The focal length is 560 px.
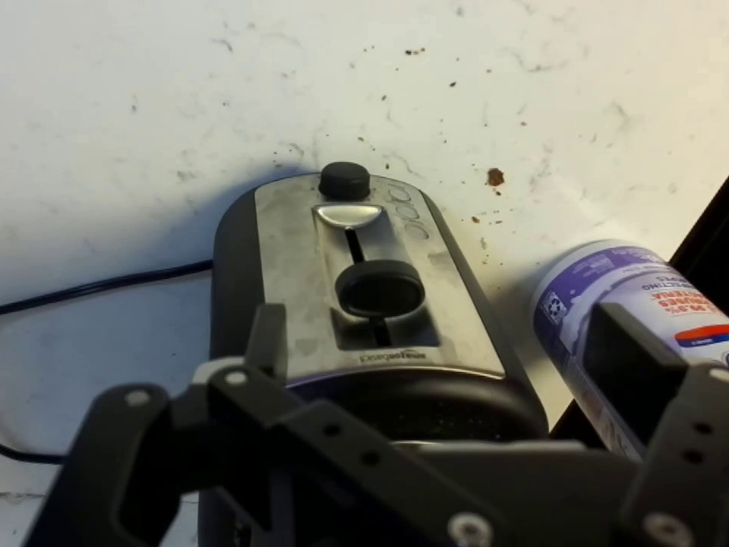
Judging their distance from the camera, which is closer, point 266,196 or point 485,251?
point 266,196

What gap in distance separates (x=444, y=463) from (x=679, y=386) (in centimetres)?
6.5

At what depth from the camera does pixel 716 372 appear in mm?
122

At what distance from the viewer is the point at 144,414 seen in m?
0.10

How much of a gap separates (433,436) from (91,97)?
25.2 cm

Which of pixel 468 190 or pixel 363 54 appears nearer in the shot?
pixel 363 54

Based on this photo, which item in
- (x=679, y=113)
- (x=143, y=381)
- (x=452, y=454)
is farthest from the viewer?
(x=143, y=381)

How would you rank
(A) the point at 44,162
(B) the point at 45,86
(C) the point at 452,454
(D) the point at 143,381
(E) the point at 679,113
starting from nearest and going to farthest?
(C) the point at 452,454 < (B) the point at 45,86 < (A) the point at 44,162 < (E) the point at 679,113 < (D) the point at 143,381

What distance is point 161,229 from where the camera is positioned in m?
0.35

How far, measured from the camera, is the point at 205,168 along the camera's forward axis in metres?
0.33

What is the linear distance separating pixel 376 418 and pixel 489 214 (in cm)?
21.9

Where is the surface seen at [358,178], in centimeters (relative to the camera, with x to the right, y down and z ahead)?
(-0.4, -5.3, 30.9)

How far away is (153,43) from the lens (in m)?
0.29

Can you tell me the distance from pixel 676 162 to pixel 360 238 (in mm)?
244

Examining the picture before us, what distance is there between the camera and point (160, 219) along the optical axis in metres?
0.35

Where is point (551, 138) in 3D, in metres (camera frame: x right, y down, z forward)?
(0.120, -0.087, 0.366)

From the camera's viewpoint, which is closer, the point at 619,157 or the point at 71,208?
the point at 71,208

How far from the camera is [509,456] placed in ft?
0.32

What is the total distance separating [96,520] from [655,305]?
0.36 metres

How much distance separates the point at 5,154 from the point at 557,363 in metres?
0.38

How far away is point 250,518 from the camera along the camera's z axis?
0.356 ft

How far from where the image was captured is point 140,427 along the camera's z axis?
97 millimetres

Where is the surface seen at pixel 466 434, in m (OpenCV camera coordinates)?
(0.040, 0.063, 0.219)
